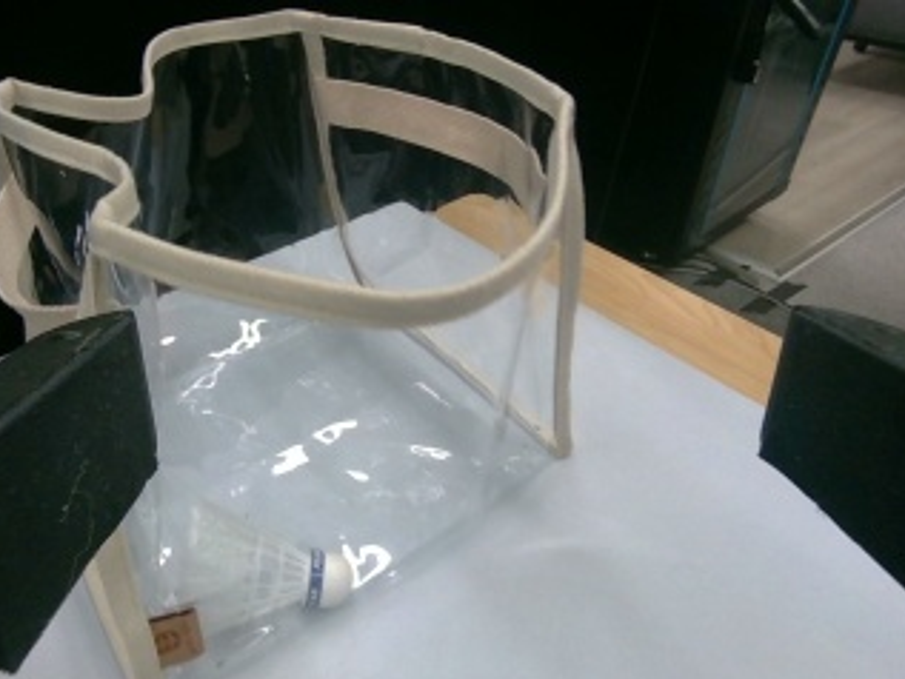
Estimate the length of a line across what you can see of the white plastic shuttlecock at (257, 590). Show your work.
Real size: about 4.3 cm
Opposite edges: (245, 624), (277, 538)
Size in pixels = sqrt((277 - 245)^2 + (624 - 538)^2) = 92 px
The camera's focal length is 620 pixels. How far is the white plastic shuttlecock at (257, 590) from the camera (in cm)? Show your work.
Distance from the camera = focal length * real size / size in pixels = 620 * 4.3 / 92 = 29.0 cm
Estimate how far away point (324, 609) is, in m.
0.30
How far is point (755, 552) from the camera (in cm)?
31.1
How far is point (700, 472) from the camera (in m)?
0.35
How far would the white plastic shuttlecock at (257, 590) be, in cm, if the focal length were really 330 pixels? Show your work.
Distance from the camera = focal length * real size / size in pixels = 330 * 4.3 / 92 = 15.4 cm
